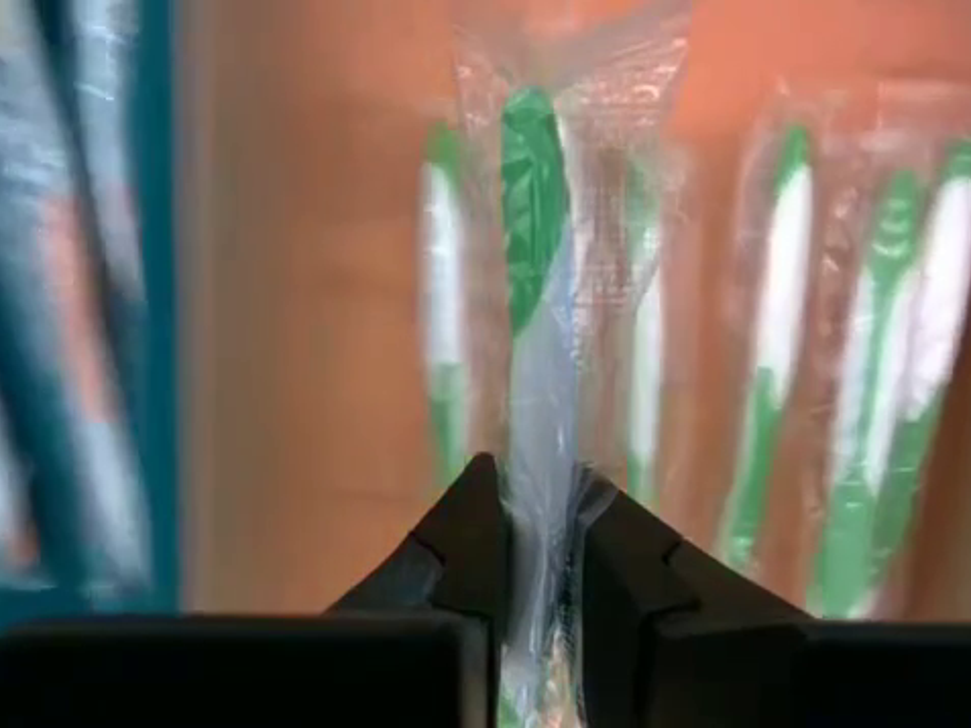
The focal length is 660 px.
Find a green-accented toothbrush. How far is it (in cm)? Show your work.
Location: (878, 344)
Opposite edges: (840, 390), (899, 398)
Apparent size = √((899 − 840)² + (398 − 390)²) = 60 px
Real size ≈ 1.6 cm
Distance = focal length × real size / apparent size = 660 × 1.6 / 60 = 17.6 cm
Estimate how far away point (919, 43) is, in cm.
16.3
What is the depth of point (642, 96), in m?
0.167
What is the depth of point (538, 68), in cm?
16.6
